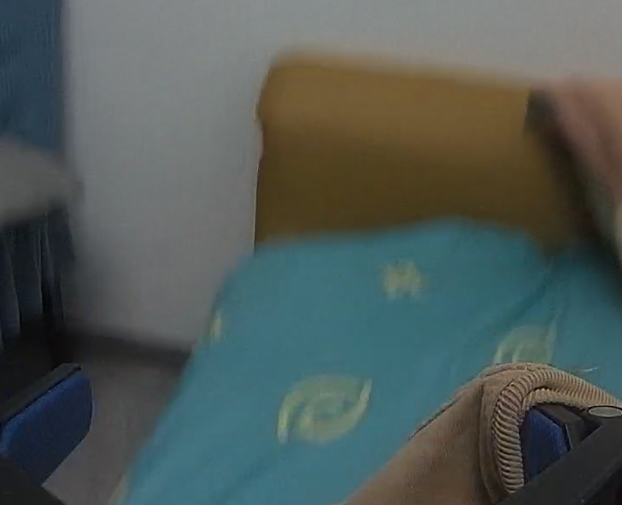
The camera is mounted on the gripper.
checking depth order, point (581,425) or point (64,127) nearer the camera? Answer: Point (581,425).
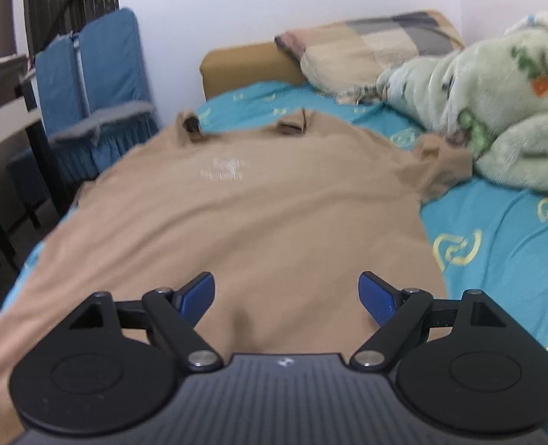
checking depth order, point (193,231) or point (195,139) nearer the camera? Answer: Point (193,231).
